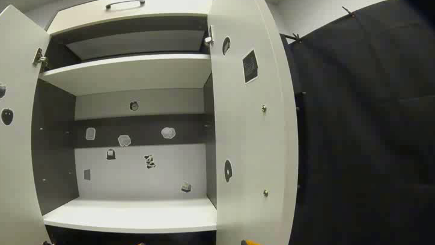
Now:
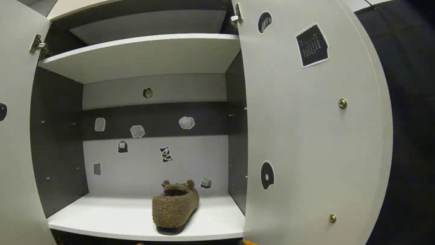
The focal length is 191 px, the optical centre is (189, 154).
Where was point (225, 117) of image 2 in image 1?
[201, 127]
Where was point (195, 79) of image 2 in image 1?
[176, 93]
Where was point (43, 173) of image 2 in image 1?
[40, 174]
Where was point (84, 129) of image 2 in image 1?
[76, 137]
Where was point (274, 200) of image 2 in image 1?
[234, 193]
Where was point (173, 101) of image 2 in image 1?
[157, 113]
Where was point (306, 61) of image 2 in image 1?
[246, 78]
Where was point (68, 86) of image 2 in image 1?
[63, 98]
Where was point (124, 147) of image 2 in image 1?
[112, 155]
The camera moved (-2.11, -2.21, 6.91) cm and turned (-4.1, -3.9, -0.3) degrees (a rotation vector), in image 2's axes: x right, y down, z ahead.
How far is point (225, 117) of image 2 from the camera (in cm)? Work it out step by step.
In image 1: (201, 127)
Lens distortion: too large to triangulate
Depth by eye ≈ 61.4 cm
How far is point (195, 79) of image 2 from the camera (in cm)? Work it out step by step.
In image 1: (176, 93)
Lens distortion: too large to triangulate
Depth by eye ≈ 59.4 cm
